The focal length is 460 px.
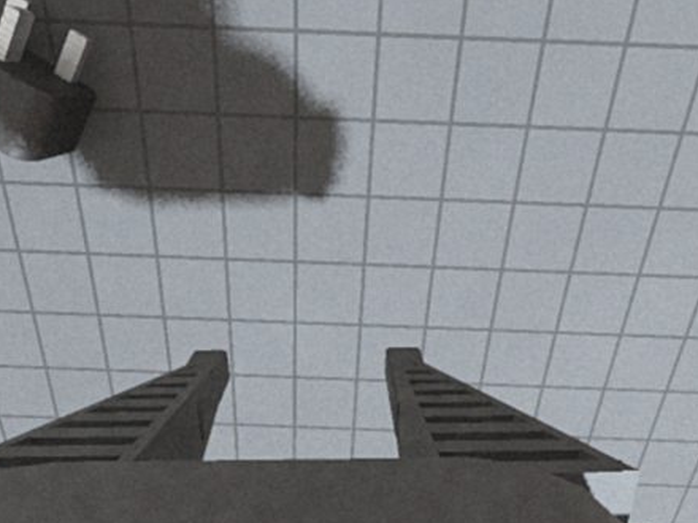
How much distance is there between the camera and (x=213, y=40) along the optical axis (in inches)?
6.88

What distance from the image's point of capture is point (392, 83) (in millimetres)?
181

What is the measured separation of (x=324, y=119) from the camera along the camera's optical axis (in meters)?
0.19

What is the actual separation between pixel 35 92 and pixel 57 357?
0.14 m

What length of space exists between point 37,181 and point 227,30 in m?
0.10

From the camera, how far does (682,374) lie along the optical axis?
0.23 meters

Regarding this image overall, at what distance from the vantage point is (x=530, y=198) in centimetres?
19.9

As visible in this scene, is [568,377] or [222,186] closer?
[222,186]

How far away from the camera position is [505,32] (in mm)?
175

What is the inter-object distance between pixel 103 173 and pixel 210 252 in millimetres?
55

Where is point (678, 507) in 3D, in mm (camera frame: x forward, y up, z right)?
(265, -140, 187)

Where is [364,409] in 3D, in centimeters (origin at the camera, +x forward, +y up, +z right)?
(23.8, -7.7, 0.8)

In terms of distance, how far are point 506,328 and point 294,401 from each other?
0.11 m

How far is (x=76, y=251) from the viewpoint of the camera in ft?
0.67

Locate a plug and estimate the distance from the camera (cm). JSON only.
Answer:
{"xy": [10, 86], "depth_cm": 14.5}

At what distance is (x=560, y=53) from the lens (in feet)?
0.58
